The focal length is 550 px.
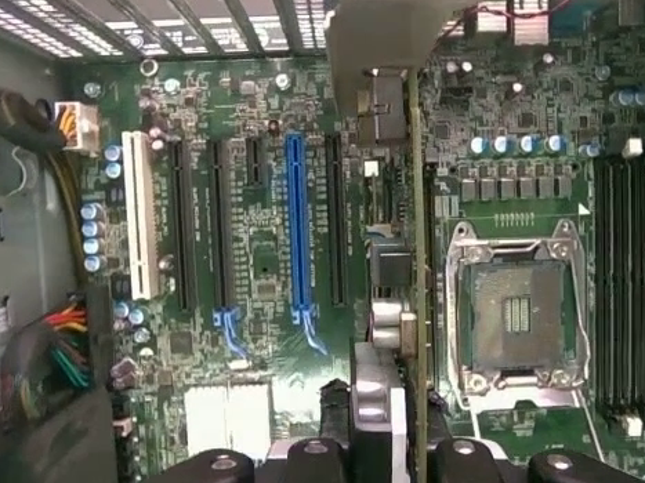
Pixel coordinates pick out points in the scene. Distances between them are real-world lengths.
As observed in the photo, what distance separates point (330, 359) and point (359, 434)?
0.185 meters

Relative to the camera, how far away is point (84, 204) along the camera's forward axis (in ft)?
0.961

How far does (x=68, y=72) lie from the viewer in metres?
0.289

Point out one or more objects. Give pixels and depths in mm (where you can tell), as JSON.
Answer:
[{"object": "gpu", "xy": [419, 313]}, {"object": "cpu socket", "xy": [513, 308], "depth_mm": 289}]

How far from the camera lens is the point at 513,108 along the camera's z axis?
0.928 ft

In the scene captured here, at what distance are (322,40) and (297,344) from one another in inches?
6.15

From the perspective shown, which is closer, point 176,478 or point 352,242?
point 176,478

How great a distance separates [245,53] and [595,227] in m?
0.207

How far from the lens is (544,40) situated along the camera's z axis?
252 millimetres

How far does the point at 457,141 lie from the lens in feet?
0.935

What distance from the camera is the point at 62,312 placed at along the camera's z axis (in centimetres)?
26.5

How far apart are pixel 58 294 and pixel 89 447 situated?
78 mm

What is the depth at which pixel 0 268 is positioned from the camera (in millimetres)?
240

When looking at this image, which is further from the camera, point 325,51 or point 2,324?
point 325,51

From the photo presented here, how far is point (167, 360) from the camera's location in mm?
297

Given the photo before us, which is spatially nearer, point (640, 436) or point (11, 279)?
point (11, 279)

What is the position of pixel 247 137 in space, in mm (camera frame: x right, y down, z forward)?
(-39, -55, 288)

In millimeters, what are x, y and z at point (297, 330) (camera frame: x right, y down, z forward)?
(-13, 48, 293)
